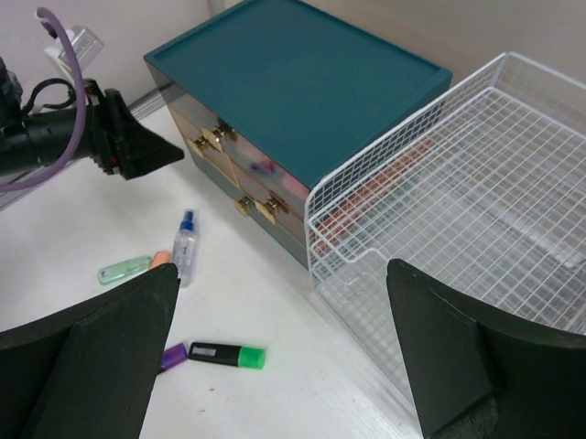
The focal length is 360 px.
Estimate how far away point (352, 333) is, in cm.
49.3
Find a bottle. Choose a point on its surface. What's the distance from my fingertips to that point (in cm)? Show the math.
Where the fingertips would meet: at (282, 268), depth ≈ 14.9 cm
Bottle: at (184, 247), depth ≈ 58.0 cm
Ahead = object depth - fingertip depth = 58.0 - 14.9 = 43.1 cm
Right of the fingertips ≈ -17.2 cm
Down from the fingertips ≈ 2.1 cm
Distance = √(ahead² + right² + down²) = √(43.1² + (-17.2)² + 2.1²) = 46.5 cm
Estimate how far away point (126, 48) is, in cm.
77.7
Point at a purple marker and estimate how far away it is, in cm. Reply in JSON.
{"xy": [176, 354], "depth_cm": 48.7}
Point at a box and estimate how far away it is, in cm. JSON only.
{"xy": [277, 91], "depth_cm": 42.2}
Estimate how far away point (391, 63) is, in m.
0.429
